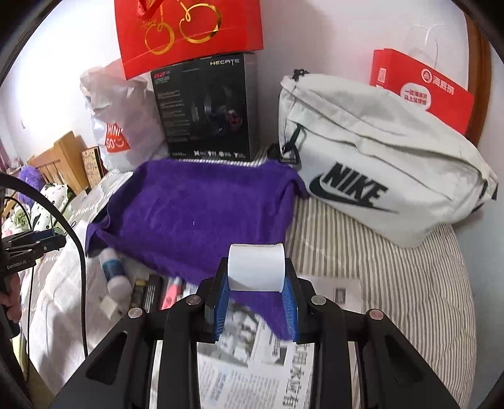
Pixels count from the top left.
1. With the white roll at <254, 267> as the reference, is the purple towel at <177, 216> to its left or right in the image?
left
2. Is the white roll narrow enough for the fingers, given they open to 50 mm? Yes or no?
Yes.
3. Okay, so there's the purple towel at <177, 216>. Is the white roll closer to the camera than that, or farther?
closer
